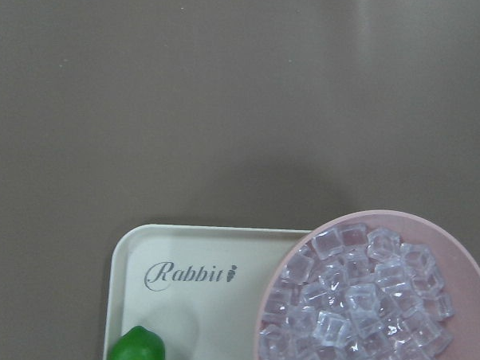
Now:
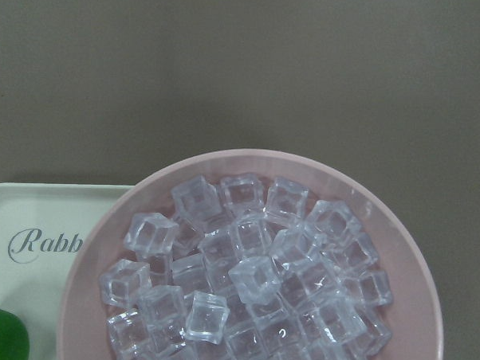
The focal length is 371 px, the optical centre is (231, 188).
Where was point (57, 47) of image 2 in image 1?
[189, 118]
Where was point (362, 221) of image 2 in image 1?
[436, 257]
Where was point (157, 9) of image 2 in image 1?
[266, 95]
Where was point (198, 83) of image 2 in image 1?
[296, 151]
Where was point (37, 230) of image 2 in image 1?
[170, 263]
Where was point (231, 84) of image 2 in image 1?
[319, 153]
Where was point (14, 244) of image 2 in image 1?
[150, 275]
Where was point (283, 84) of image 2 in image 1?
[356, 155]
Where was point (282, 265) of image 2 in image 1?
[381, 289]
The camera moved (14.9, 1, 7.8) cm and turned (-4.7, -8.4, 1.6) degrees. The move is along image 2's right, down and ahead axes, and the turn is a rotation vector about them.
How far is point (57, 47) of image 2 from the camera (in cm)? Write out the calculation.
Match in image 1: (189, 118)
Lens distortion: small
With the camera's turn undone = (189, 118) rotated by (4.7, 8.4, -1.6) degrees = (241, 87)
Shift in x = 241 - 57 = 184 px
Pixels from centre = 241 - 231 = 10 px
Depth = (focal length × move right - pixels from centre × move ahead) / shift = (371 × 14.9 - 10 × 7.8) / 184 = (5527.9 - 78) / 184 = 5449.9 / 184 = 29.6 cm
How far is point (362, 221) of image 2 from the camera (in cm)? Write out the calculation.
Match in image 1: (436, 257)
Lens distortion: small
With the camera's turn undone = (436, 257) rotated by (4.7, 8.4, -1.6) degrees = (512, 224)
Shift in x = 512 - 362 = 150 px
Pixels from centre = 512 - 231 = 281 px
Depth = (focal length × move right - pixels from centre × move ahead) / shift = (371 × 14.9 - 281 × 7.8) / 150 = (5527.9 - 2191.8) / 150 = 3336.1 / 150 = 22.2 cm
